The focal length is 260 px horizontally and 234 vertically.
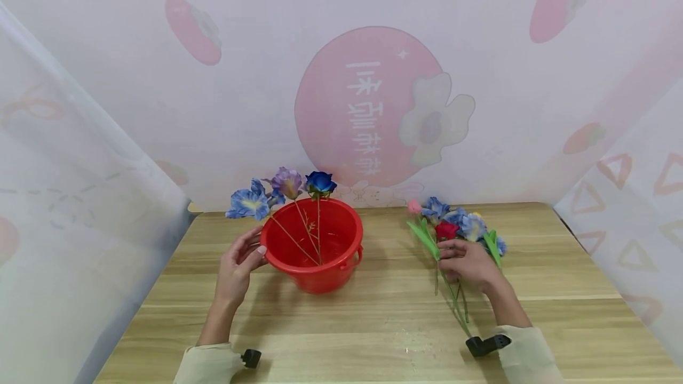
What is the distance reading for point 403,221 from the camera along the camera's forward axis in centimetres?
70.4

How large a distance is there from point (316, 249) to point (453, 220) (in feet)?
1.184

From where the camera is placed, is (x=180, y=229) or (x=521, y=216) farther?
(x=180, y=229)

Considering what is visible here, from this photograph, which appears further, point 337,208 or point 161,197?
point 161,197

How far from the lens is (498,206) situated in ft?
2.350

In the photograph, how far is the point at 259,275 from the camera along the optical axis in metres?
0.594

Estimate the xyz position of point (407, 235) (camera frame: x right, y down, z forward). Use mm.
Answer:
(138, 124, 664)

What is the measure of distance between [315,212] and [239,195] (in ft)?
0.509

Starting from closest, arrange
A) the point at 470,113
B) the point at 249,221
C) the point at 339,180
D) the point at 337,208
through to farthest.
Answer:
the point at 470,113, the point at 337,208, the point at 339,180, the point at 249,221

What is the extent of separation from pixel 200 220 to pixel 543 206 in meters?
0.956

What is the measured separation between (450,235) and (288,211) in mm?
377

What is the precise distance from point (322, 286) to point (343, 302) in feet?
0.187

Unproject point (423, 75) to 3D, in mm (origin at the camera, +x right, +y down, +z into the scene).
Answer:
(116, -216, 429)

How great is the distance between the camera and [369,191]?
68.3 centimetres

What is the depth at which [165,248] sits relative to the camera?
725 millimetres

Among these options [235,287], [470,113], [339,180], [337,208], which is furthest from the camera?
[339,180]

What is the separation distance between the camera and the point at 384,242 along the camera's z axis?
651 millimetres

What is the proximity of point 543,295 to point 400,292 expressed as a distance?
0.287 m

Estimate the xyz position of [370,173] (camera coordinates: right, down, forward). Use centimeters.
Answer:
(4.0, -5.1, 62.5)

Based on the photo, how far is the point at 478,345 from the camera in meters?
0.424

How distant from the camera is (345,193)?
69.8cm

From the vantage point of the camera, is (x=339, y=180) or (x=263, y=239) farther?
(x=339, y=180)

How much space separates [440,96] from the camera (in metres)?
0.459
